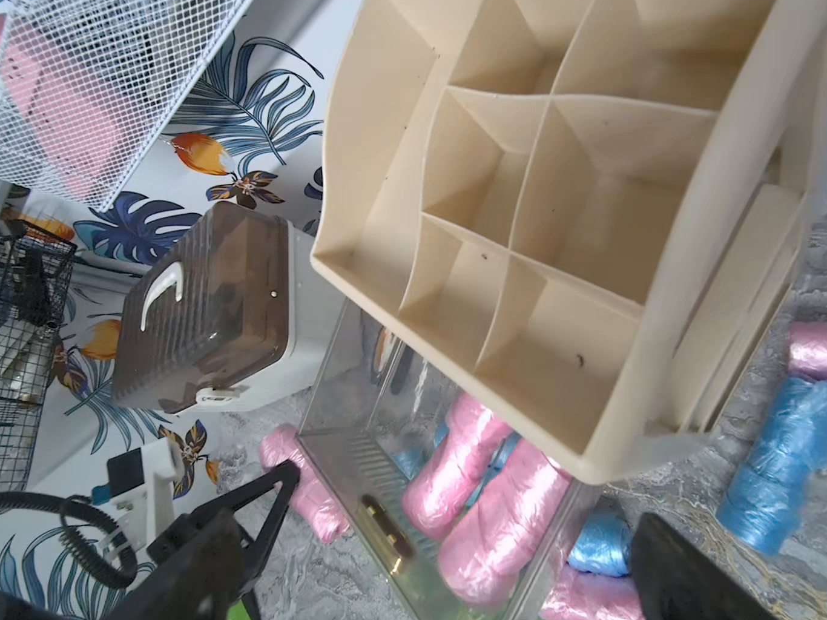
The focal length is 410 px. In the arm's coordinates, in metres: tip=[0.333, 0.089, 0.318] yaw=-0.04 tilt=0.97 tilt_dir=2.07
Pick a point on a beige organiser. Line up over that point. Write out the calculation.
Beige organiser: at (577, 120)
Spot straight below the gripper: (575, 506)
Gap right in the image ~ 0.031 m
Gap up in the image ~ 0.120 m
Image right, in the arm's axes = (cos(yaw), sin(yaw)) = (cos(-0.04), sin(-0.04)) = (0.999, -0.040)
Image up, in the arm's axes = (-sin(yaw), cos(yaw)) = (0.040, 0.999)
Move = gap right * image right + gap up * image up = 0.031 * (0.999, -0.040) + 0.120 * (0.040, 0.999) = (0.036, 0.119) m
New position = tip + move = (0.333, 0.089) + (0.036, 0.119) = (0.369, 0.208) m
Distance to move = sqrt(0.036**2 + 0.119**2) = 0.124 m
Lined up before the move (within 0.02 m)? 0.124 >= 0.02, so no
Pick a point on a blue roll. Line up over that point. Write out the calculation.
Blue roll: at (811, 410)
Spot straight below the gripper: (575, 506)
Gap right in the image ~ 0.090 m
Gap up in the image ~ 0.045 m
Image right, in the arm's axes = (cos(yaw), sin(yaw)) = (cos(-0.04), sin(-0.04)) = (0.999, -0.040)
Image up, in the arm's axes = (-sin(yaw), cos(yaw)) = (0.040, 0.999)
Move = gap right * image right + gap up * image up = 0.090 * (0.999, -0.040) + 0.045 * (0.040, 0.999) = (0.092, 0.041) m
New position = tip + move = (0.333, 0.089) + (0.092, 0.041) = (0.425, 0.130) m
Distance to move = sqrt(0.092**2 + 0.041**2) = 0.101 m
Lined up before the move (within 0.02 m)? 0.101 >= 0.02, so no
